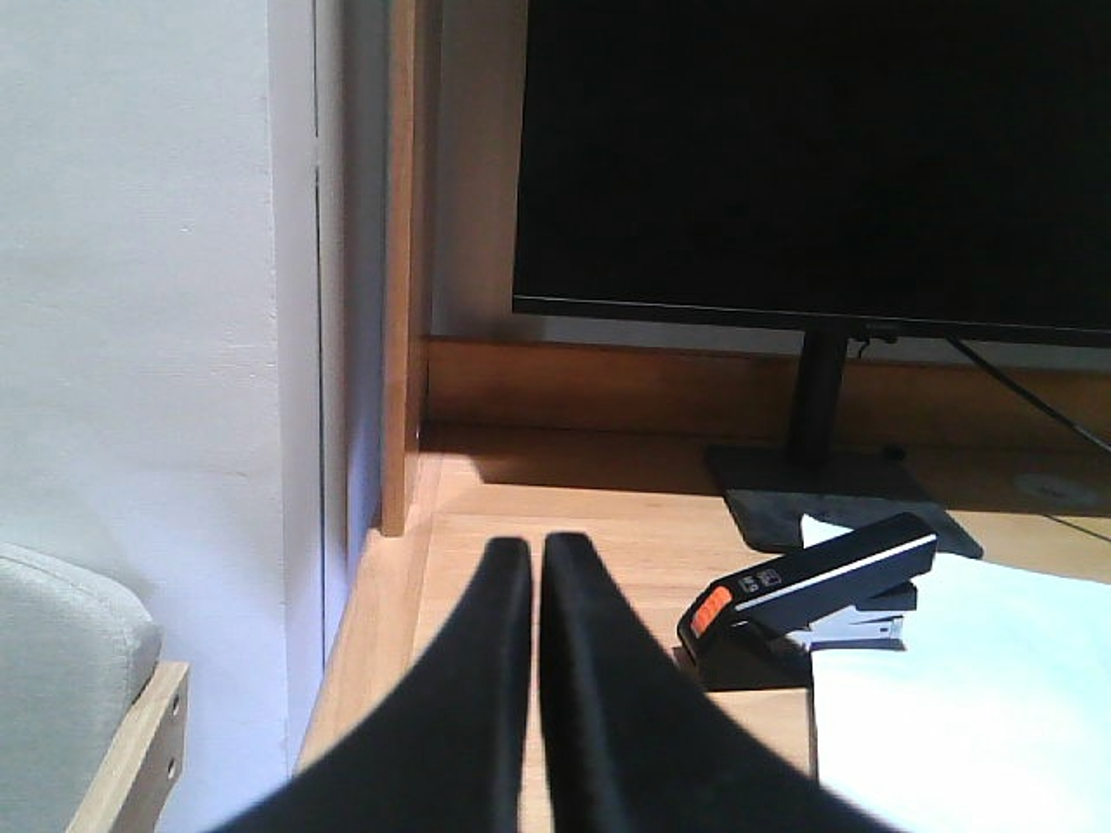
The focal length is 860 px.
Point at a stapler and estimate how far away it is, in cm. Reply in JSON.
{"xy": [842, 590], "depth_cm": 47.8}
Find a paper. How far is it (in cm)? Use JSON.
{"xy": [969, 729], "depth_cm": 44.6}
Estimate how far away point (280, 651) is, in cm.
62.6
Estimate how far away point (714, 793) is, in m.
0.062
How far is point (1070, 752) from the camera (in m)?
0.434
